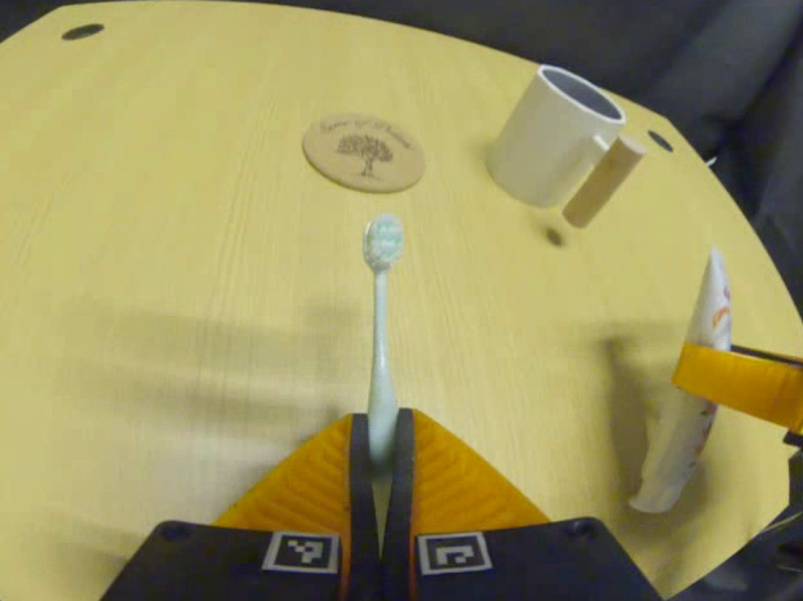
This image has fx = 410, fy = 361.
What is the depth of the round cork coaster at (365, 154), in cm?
30.8
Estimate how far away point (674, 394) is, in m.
0.158
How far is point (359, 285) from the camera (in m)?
0.220
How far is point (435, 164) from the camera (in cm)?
31.6
